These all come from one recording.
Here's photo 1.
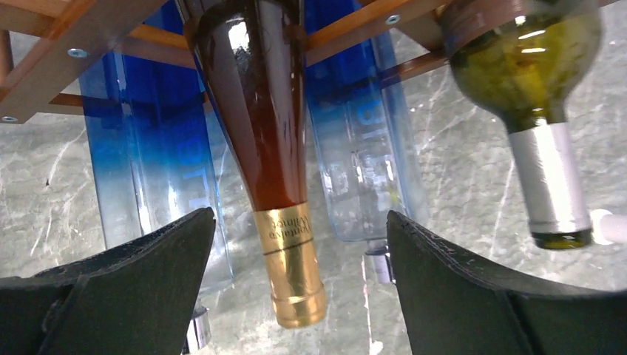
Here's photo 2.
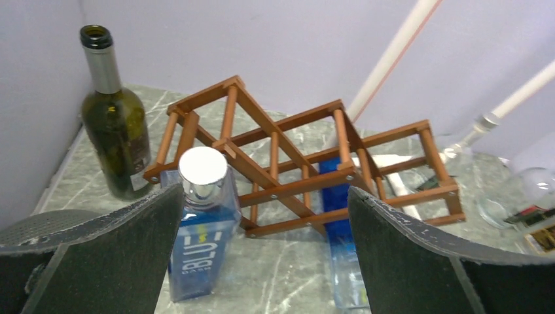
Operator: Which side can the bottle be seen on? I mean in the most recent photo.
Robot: left
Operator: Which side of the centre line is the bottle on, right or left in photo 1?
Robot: right
